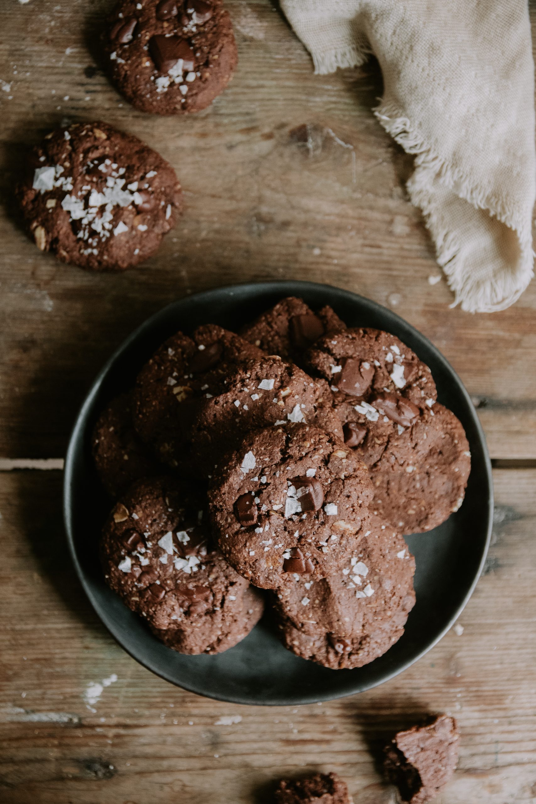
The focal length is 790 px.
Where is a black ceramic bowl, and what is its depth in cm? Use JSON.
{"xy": [263, 648], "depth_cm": 39.8}
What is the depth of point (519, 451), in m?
0.44
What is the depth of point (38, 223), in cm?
40.8
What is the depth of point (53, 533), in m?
0.42
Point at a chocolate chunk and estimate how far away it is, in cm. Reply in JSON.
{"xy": [395, 408], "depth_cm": 35.5}
